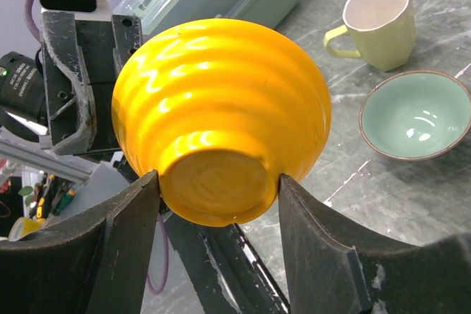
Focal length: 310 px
Query: Because of the pale yellow mug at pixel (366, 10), which side of the frame is the safe lane, right or left?
Result: left
Query: If the pale green bowl at pixel (416, 115) were pushed sideways toward the image's middle, would it go right or left?
Result: left
Query: If the gripper's shell got scuffed by the pale yellow mug, which side, left or right in the camera's view, would the scuff most likely be on?
Result: right
